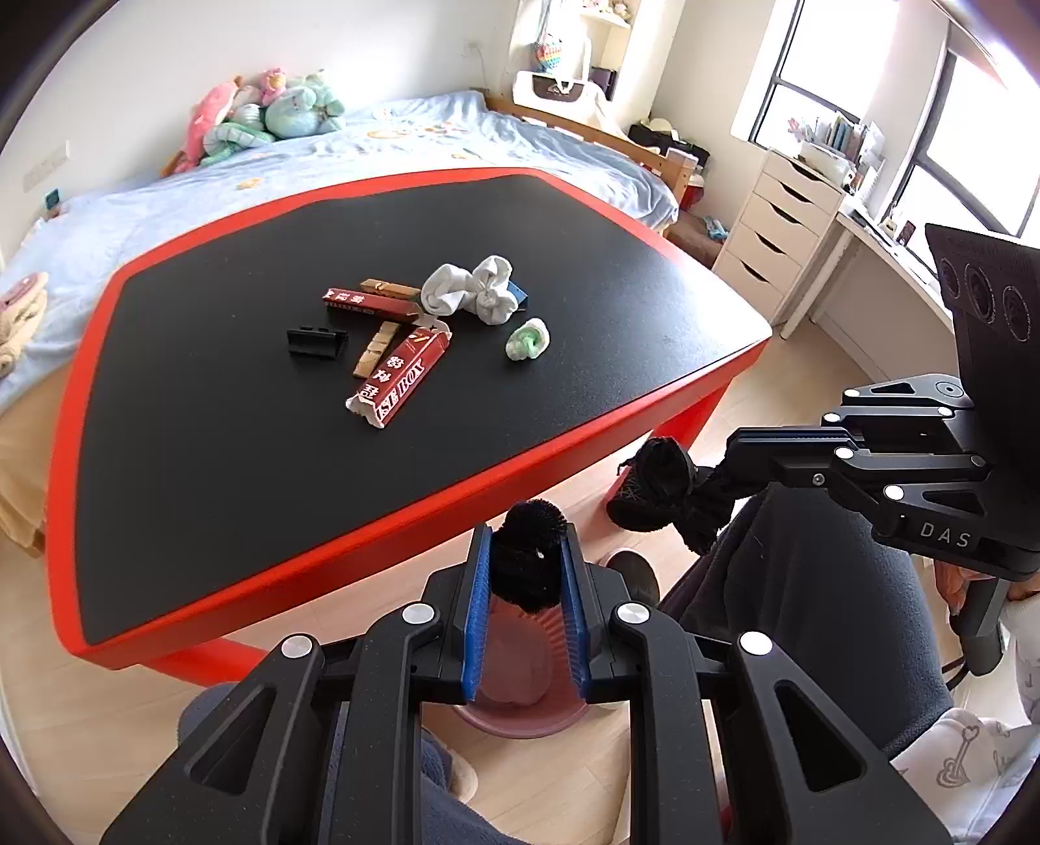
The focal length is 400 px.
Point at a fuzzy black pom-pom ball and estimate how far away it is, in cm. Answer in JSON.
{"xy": [528, 552], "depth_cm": 11.2}
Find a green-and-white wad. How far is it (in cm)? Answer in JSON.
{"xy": [528, 340], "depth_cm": 26.8}
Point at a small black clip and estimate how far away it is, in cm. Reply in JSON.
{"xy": [315, 342], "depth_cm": 24.2}
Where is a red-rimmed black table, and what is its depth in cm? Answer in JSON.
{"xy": [260, 506], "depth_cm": 18.1}
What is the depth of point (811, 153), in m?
0.919
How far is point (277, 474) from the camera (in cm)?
19.4
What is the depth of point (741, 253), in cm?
131.9
